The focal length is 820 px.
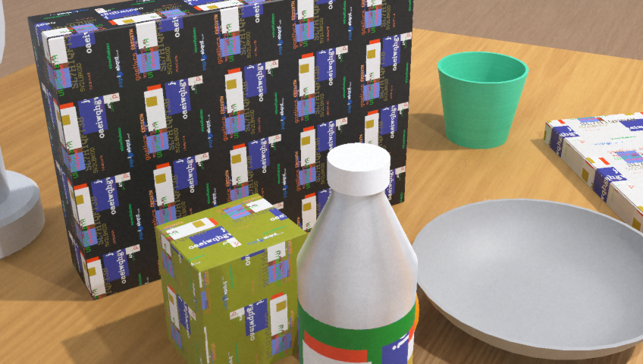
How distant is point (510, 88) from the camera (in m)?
0.800

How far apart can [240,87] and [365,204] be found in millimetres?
246

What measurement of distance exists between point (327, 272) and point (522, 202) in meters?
0.315

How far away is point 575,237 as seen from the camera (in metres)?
0.651

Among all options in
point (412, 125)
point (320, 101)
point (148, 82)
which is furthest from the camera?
point (412, 125)

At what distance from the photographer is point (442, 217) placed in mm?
644

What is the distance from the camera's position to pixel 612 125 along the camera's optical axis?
83.3cm

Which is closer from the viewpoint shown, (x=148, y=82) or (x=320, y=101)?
(x=148, y=82)

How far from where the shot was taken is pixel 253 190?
653 millimetres

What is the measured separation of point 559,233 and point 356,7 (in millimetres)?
241

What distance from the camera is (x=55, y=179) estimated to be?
0.789 metres

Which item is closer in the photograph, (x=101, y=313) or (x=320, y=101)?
(x=101, y=313)

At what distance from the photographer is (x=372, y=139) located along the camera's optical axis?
0.695 meters

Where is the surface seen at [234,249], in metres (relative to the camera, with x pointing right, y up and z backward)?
(-0.054, -0.042, -0.509)

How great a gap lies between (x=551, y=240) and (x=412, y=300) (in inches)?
10.99

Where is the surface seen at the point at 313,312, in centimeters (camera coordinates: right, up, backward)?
(-0.4, -6.5, -41.0)

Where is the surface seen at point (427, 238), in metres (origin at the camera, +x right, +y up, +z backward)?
(0.081, -0.043, -0.627)

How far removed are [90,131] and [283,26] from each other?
158mm

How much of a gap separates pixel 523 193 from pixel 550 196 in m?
0.024

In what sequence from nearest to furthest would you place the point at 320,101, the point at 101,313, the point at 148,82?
the point at 148,82 → the point at 101,313 → the point at 320,101

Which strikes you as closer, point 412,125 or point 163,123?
point 163,123

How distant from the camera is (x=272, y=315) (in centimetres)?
53.8

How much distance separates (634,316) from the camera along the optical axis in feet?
1.891
